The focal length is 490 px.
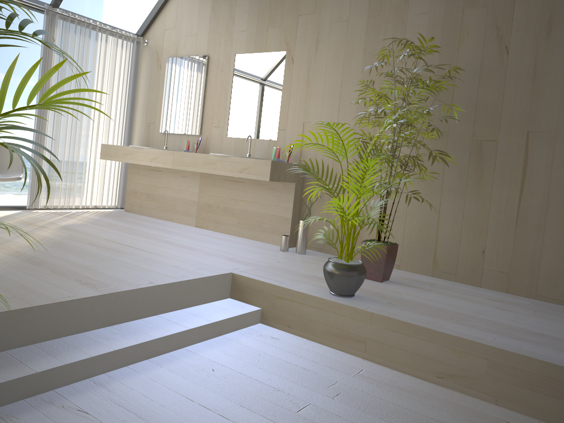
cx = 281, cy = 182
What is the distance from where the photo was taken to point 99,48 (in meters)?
5.43

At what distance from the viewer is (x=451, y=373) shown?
7.82ft

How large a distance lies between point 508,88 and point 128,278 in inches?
115

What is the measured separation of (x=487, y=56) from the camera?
3.63 meters

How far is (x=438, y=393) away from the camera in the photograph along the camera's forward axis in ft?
7.62

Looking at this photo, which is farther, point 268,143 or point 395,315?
point 268,143

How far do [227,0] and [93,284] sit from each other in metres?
3.60

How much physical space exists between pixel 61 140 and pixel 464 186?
406cm

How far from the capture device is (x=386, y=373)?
8.20ft

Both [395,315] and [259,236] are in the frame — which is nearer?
[395,315]

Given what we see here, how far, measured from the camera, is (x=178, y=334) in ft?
8.21

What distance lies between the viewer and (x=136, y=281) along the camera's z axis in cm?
276

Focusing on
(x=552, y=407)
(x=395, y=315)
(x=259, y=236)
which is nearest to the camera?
(x=552, y=407)

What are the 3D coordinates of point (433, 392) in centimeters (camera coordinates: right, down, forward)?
(72, 100, 233)

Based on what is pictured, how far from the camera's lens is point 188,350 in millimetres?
2518

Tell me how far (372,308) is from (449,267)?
4.24 feet

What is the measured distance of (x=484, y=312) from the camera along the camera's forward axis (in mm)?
2887

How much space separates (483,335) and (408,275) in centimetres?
135

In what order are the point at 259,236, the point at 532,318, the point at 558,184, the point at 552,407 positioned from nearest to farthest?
1. the point at 552,407
2. the point at 532,318
3. the point at 558,184
4. the point at 259,236

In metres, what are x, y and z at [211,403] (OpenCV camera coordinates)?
(-0.29, 0.91, 2.00)

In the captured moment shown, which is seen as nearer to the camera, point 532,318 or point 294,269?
point 532,318

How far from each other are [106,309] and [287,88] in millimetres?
2865

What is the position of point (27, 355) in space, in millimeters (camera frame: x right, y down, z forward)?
(-1066, 727, 2045)
